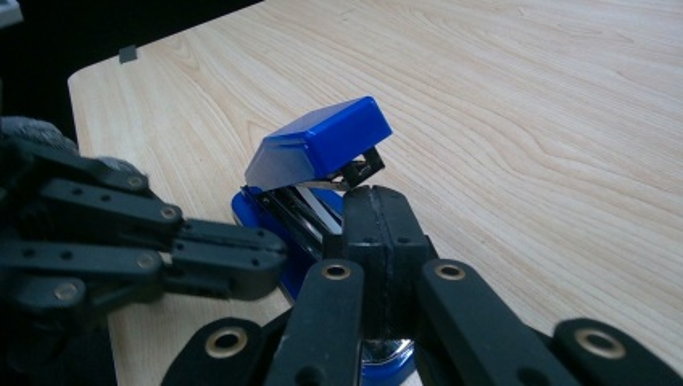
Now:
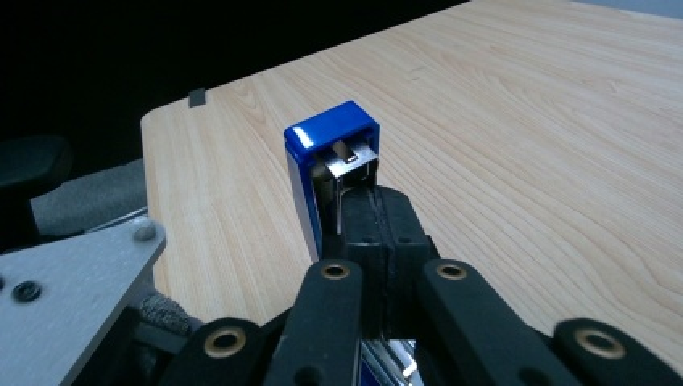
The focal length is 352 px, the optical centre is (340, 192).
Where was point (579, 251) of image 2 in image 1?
[483, 137]
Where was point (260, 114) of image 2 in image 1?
[193, 63]
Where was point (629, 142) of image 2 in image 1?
[530, 52]
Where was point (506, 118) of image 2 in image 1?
[427, 43]
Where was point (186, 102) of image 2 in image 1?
[116, 59]
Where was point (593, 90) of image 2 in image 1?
[504, 15]
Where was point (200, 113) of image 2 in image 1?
[132, 67]
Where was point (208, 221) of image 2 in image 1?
[143, 155]
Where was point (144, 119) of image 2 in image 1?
[71, 78]
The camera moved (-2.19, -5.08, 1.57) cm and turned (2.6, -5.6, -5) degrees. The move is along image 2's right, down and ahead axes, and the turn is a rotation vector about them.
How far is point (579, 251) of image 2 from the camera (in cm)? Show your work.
In image 1: (483, 137)
Lens distortion: small
Without the rotation = (483, 137) rotated by (-2.6, 5.6, 5) degrees = (528, 166)
Disparity in y = 166 - 251 = -85 px
Pixels from centre = 166 - 192 = -26 px
Depth = (focal length · move down - pixels from centre · move ahead) / disparity = (352 · (-5.08) - (-26) · 1.57) / (-85) = (-1788.16 - (-40.82)) / (-85) = -1747.34 / (-85) = 20.6 cm
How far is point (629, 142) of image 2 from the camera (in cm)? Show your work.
In image 1: (530, 52)
Lens distortion: small
Without the rotation = (530, 52) rotated by (-2.6, 5.6, 5) degrees = (585, 81)
Disparity in y = 81 - 142 = -61 px
Pixels from centre = 81 - 192 = -111 px
Depth = (focal length · move down - pixels from centre · move ahead) / disparity = (352 · (-5.08) - (-111) · 1.57) / (-61) = (-1788.16 - (-174.27)) / (-61) = -1613.89 / (-61) = 26.5 cm
